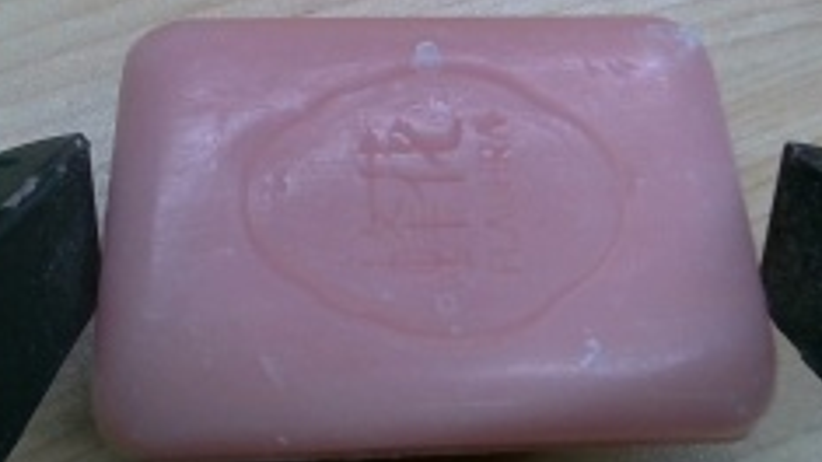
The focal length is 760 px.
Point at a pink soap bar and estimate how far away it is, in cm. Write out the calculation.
Location: (431, 250)
Opposite edges: (105, 242), (748, 236)
Size in the image = √((748 - 105)² + (242 - 236)²) = 643 px
Physical size ≈ 6.8 cm
Distance = focal length × physical size / size in the image = 760 × 6.8 / 643 = 8.0 cm
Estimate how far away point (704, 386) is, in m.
0.075
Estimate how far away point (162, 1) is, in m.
0.127
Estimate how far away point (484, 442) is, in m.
0.075
